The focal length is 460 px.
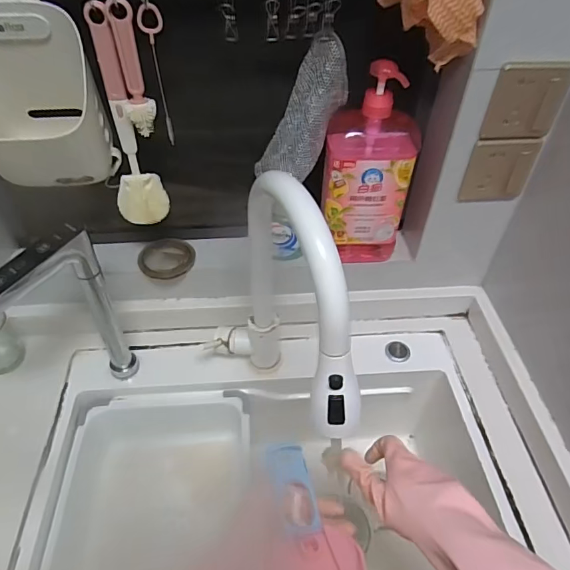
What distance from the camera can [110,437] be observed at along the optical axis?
2.271 feet

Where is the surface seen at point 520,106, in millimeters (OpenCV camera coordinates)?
(273, -207, 529)

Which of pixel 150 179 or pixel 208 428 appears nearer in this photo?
pixel 150 179

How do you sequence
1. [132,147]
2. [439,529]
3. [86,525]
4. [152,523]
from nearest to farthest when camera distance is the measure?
1. [439,529]
2. [132,147]
3. [86,525]
4. [152,523]

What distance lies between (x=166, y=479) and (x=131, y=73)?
604 millimetres

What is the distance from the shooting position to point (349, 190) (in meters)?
0.605

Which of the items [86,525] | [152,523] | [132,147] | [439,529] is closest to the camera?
[439,529]

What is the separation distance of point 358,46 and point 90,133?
358 millimetres

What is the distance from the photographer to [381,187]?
1.966 ft

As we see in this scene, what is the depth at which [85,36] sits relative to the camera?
1.546ft

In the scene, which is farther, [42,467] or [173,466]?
[173,466]

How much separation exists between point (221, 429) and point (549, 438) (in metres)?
0.499

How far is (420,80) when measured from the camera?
1.897ft

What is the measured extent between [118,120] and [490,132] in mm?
445

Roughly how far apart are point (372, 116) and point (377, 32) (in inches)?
4.49

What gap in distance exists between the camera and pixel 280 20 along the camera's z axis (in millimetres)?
492

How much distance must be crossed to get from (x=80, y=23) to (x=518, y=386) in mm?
692

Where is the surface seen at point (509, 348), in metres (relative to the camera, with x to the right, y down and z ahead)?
(0.328, 0.093, 0.667)

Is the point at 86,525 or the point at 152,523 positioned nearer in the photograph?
the point at 86,525

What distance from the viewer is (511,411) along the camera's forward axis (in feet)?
2.136

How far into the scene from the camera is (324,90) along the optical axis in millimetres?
543

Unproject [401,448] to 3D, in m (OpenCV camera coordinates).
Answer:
(0.122, 0.171, 0.476)

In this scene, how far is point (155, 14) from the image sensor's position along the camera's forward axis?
0.457m
